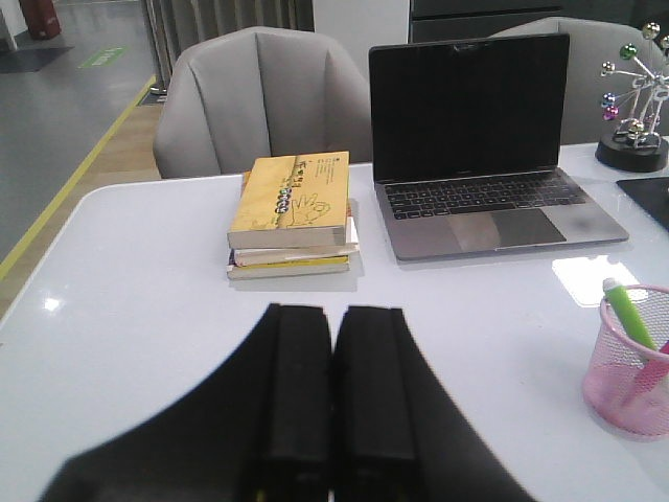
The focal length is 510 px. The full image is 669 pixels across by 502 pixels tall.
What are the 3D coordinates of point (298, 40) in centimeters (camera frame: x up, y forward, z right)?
(40.2, 110.4, -7.9)

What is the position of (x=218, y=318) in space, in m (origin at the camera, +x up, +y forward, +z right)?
(-0.103, 0.585, -0.133)

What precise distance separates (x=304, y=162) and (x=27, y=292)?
1.313 ft

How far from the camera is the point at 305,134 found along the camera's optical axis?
1.140 meters

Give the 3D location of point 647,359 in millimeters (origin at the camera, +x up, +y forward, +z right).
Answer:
(-100, 392, 237)

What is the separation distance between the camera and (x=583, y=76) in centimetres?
105.1

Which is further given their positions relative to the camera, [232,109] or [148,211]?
[232,109]

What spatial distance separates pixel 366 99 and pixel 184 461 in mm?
1040

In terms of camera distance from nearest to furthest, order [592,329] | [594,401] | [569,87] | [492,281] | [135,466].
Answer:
[135,466], [594,401], [592,329], [492,281], [569,87]

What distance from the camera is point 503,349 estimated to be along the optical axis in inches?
20.62

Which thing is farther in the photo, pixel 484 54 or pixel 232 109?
pixel 232 109

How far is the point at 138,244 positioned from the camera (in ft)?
2.367

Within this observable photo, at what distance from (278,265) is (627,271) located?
0.420 meters

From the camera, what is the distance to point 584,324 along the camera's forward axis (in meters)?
0.547

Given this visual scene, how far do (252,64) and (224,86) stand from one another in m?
0.079

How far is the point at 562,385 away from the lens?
19.05 inches

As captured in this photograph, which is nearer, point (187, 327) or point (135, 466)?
point (135, 466)

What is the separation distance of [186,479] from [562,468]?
0.438m

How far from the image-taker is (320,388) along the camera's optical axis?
8.5cm

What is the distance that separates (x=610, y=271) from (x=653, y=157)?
0.304 m

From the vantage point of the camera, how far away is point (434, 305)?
0.584 meters

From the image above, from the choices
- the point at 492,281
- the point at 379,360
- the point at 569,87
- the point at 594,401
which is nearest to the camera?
the point at 379,360

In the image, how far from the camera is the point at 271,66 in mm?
1104
